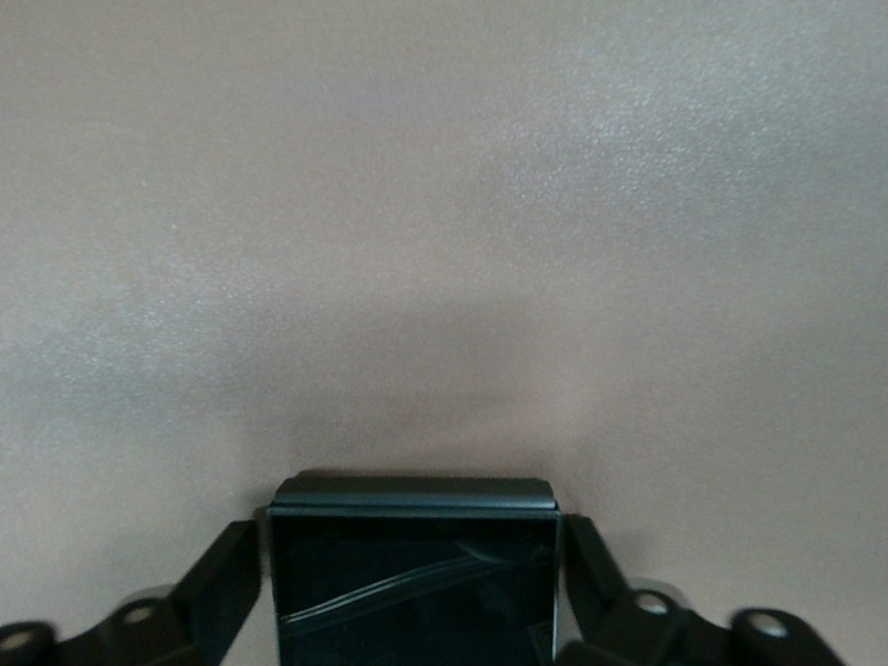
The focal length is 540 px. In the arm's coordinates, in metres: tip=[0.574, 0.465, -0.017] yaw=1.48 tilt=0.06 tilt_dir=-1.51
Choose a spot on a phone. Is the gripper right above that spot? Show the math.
Phone: at (411, 576)
Spot straight below the gripper: (412, 530)
Gap right in the image ≈ 0.005 m
Gap up in the image ≈ 0.005 m, ignoring height (the point only appears below the landing spot because of the viewpoint)
Image right, in the arm's axes = (cos(yaw), sin(yaw)) = (cos(1.48), sin(1.48)) = (0.091, 0.996)
Image up, in the arm's axes = (-sin(yaw), cos(yaw)) = (-0.996, 0.091)
Move = gap right × image right + gap up × image up = 0.005 × (0.091, 0.996) + 0.005 × (-0.996, 0.091) = (-0.005, 0.005) m
Goal = tip + move = (0.574, 0.465) + (-0.005, 0.005) = (0.569, 0.470) m
Length of the move = √((-0.005)² + 0.005²) = 0.007 m
Lined up (within 0.02 m)? 0.007 < 0.02, so yes
